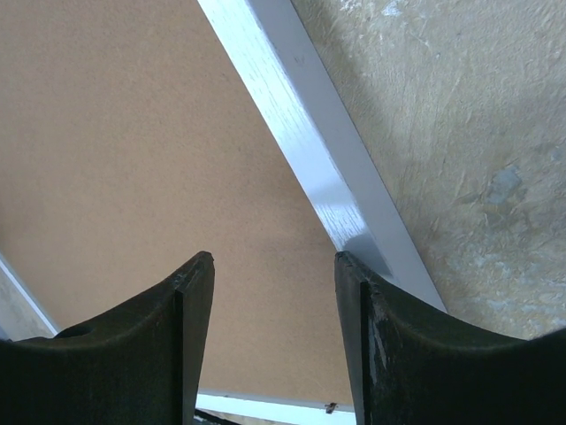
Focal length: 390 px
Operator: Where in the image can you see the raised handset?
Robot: No raised handset in view, so I can't say.
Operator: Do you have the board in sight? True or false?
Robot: true
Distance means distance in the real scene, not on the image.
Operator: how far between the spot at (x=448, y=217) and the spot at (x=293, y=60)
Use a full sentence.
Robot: The real-world distance between the spot at (x=448, y=217) and the spot at (x=293, y=60) is approximately 3.2 inches.
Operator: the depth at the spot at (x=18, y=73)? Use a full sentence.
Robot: The distance from the camera to the spot at (x=18, y=73) is 9.2 inches.
